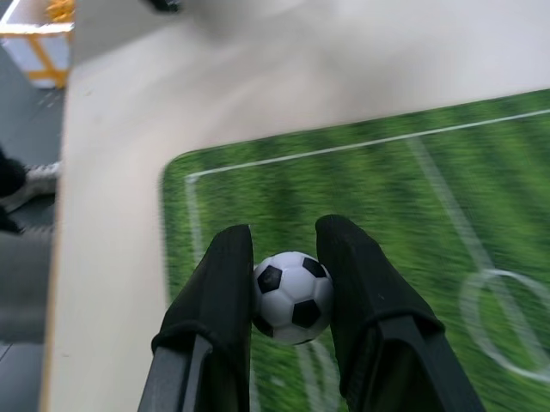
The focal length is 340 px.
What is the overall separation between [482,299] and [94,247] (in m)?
0.154

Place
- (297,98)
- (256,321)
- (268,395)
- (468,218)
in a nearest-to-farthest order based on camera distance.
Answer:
(256,321)
(268,395)
(468,218)
(297,98)

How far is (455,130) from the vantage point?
166 millimetres

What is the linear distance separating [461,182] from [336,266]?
0.102 meters

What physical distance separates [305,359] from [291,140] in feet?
0.325

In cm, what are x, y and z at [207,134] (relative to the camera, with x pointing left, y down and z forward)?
(3.2, -3.6, 17.4)

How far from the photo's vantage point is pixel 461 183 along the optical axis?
0.493 ft

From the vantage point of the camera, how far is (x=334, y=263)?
8.1 centimetres

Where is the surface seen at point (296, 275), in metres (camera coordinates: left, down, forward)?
(-0.006, 0.017, 0.079)

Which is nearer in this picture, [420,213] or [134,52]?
[420,213]

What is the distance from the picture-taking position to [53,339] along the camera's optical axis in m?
0.124

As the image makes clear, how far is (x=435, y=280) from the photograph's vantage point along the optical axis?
128mm

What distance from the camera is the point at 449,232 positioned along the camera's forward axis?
0.138 m

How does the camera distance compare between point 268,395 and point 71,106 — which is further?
point 71,106

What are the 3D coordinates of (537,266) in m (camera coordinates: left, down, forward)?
(-0.103, 0.024, 0.129)

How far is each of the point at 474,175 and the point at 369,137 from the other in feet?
0.164

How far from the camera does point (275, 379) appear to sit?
0.375 feet

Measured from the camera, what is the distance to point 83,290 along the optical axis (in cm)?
13.3

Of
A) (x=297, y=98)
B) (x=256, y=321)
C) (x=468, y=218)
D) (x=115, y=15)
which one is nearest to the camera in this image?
(x=256, y=321)

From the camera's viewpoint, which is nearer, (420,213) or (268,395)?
(268,395)

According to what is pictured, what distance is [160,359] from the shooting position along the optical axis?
59 mm

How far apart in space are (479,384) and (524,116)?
0.436ft

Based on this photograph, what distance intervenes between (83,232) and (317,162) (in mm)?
108
